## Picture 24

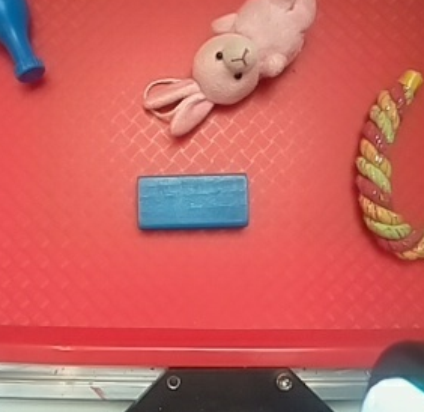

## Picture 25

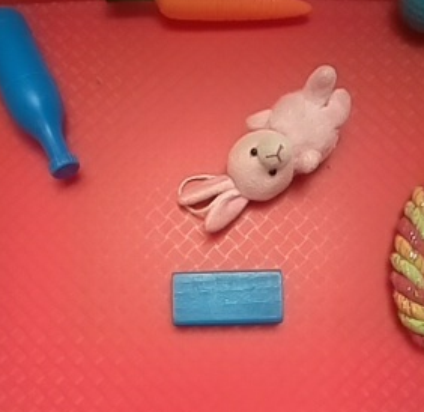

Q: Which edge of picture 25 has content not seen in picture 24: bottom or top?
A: top
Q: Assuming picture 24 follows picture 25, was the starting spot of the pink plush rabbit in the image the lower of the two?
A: yes
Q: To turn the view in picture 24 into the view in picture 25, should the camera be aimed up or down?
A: up
